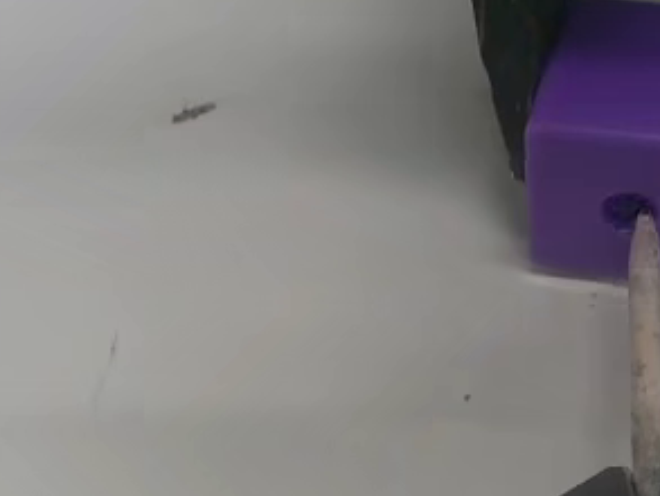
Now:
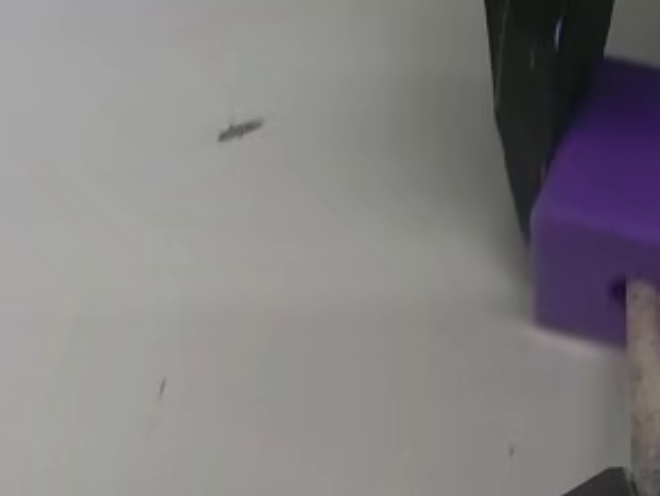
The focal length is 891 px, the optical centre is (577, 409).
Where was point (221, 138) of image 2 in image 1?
[175, 120]
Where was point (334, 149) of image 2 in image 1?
[288, 128]
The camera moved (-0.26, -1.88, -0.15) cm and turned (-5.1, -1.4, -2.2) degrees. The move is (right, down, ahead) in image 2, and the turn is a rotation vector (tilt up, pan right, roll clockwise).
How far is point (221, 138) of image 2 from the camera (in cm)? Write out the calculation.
Match in image 1: (175, 120)
Lens distortion: small
Corrected for the turn = (175, 120) rotated by (5.1, 1.4, 2.2) degrees = (201, 18)
Parallax in y = 18 - 138 = -120 px
Pixels from centre = 18 - 409 = -391 px
Depth = (focal length · move down - pixels from centre · move ahead) / parallax = (891 · (-1.88) - (-391) · (-0.15)) / (-120) = (-1675.08 - 58.65) / (-120) = -1733.73 / (-120) = 14.4 cm
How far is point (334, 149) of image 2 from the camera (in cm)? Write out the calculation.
Match in image 1: (288, 128)
Lens distortion: small
Corrected for the turn = (288, 128) rotated by (5.1, 1.4, 2.2) degrees = (315, 30)
Parallax in y = 30 - 149 = -119 px
Pixels from centre = 30 - 409 = -379 px
Depth = (focal length · move down - pixels from centre · move ahead) / parallax = (891 · (-1.88) - (-379) · (-0.15)) / (-119) = (-1675.08 - 56.85) / (-119) = -1731.93 / (-119) = 14.6 cm
